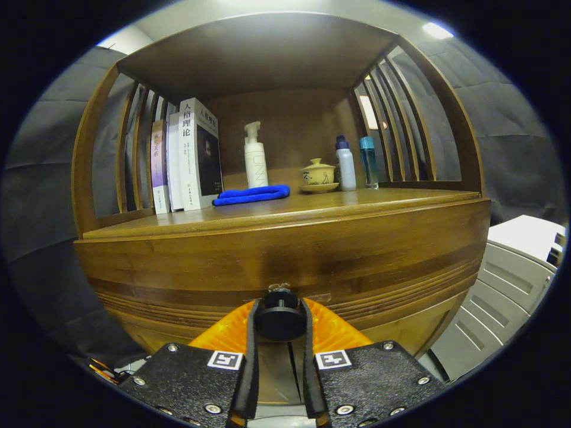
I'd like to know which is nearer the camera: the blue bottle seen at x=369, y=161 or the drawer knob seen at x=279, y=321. the drawer knob
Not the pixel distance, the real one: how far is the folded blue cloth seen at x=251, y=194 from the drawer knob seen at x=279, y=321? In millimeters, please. about 281 millimeters
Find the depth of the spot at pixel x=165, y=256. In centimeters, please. about 14.6 centimeters
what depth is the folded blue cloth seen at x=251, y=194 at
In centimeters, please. about 35.8 centimeters
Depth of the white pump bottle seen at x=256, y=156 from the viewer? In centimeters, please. about 38.5 centimeters
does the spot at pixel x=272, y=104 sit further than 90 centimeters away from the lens nope
